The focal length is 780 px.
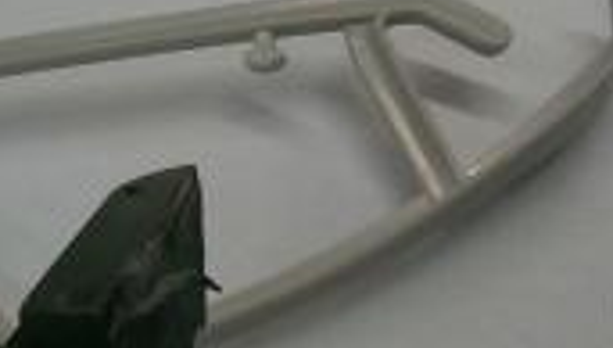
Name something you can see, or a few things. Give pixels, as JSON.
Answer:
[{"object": "hanger", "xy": [130, 34]}]

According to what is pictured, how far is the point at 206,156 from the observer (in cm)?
21.3

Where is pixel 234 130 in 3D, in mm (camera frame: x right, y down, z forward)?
(-19, -12, 216)

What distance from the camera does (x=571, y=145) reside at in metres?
0.20

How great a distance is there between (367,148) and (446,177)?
23 mm

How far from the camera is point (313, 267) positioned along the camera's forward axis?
188mm

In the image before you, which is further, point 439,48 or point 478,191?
point 439,48

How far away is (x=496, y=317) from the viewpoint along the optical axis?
17.6 cm

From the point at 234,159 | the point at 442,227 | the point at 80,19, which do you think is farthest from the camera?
the point at 80,19

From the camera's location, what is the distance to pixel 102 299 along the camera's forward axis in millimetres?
73

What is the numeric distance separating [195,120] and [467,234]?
0.271ft

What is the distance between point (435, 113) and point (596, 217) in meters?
0.05

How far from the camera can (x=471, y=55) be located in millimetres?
216

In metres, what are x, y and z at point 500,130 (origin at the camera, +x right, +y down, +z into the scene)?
(0.051, -0.011, 0.202)

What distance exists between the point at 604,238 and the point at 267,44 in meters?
0.11

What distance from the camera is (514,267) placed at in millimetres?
182

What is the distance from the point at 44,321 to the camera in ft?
0.23

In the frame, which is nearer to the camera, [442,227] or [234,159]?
[442,227]
